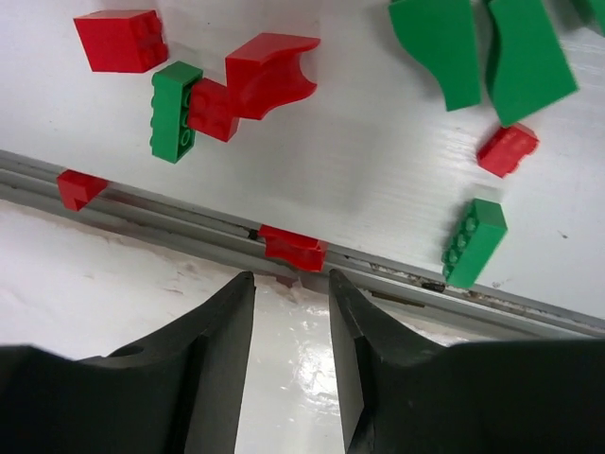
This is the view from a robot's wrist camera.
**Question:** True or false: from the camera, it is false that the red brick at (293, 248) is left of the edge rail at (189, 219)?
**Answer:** True

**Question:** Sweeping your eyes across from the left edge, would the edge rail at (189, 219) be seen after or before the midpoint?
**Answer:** Before

